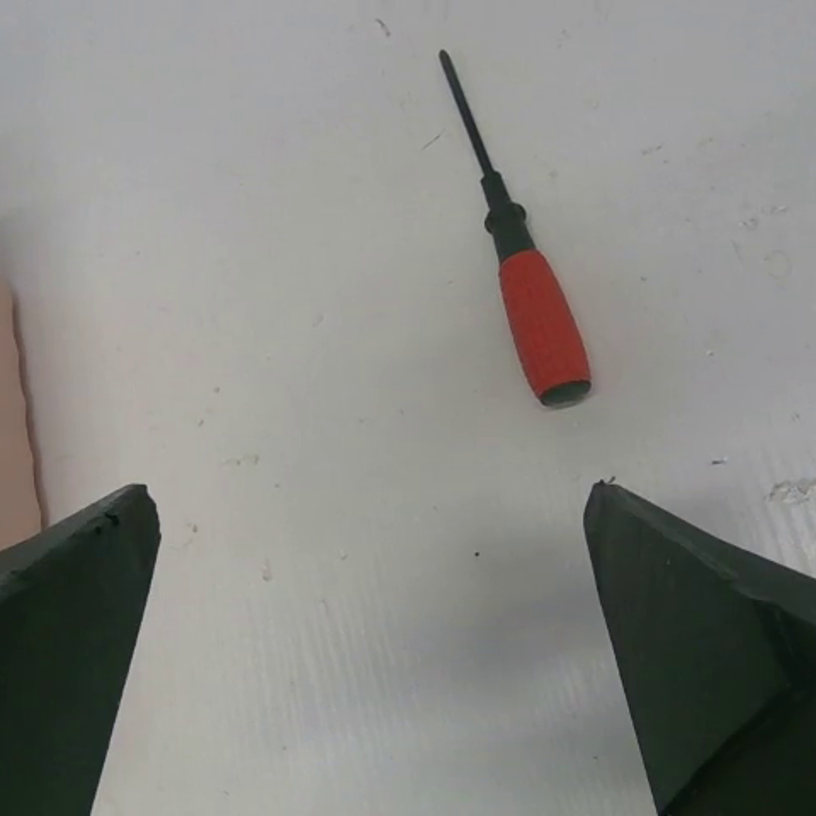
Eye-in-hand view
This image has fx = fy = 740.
Input: How far do the fingertips need to slide left or right to match up with the whole screwdriver at [526, 281], in centimetres? Tell me briefly.
Output: Roughly 5.3 centimetres right.
Input: the depth at the whole screwdriver at [526, 281], in centimetres? Tell me briefly.
Output: Maybe 26.3 centimetres.
